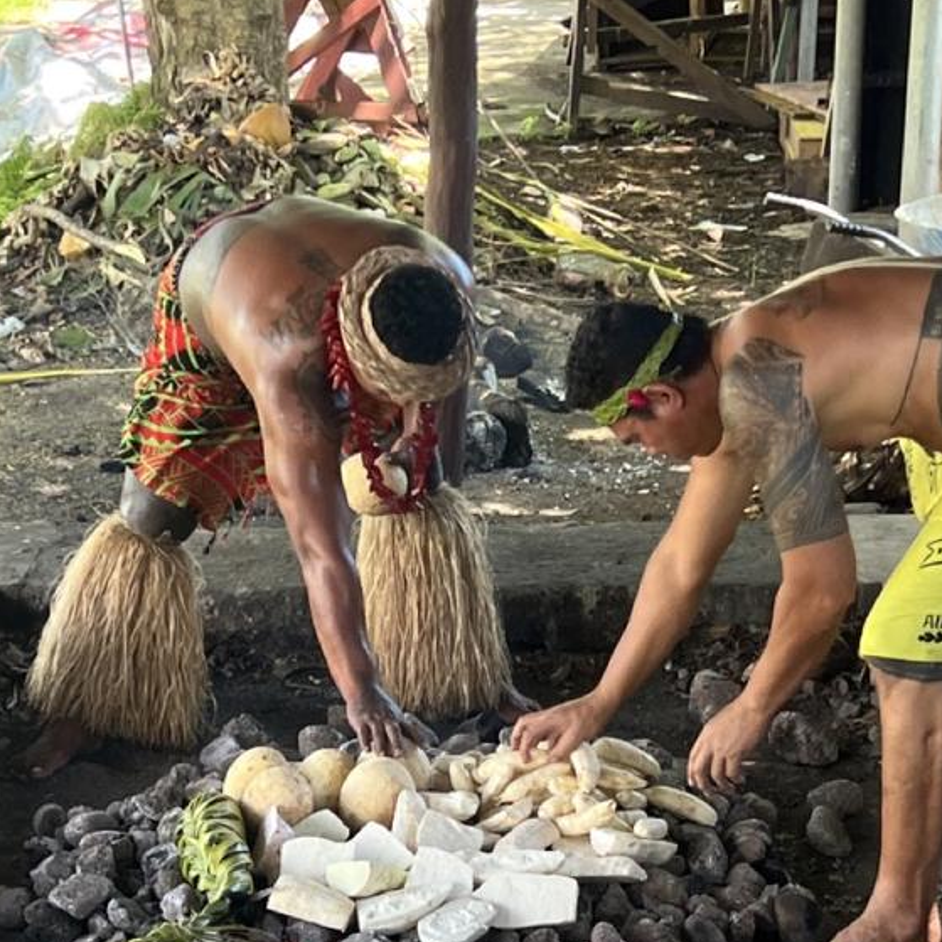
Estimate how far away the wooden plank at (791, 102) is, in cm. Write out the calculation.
Endpoints: (753, 92), (829, 92)
Actual size ≈ 35.1 cm
Apparent size = 829 − 753 = 76 px
Focal length ≈ 1910 px
Depth = focal length × actual size / apparent size = 1910 × 35.1 / 76 = 882.1 cm
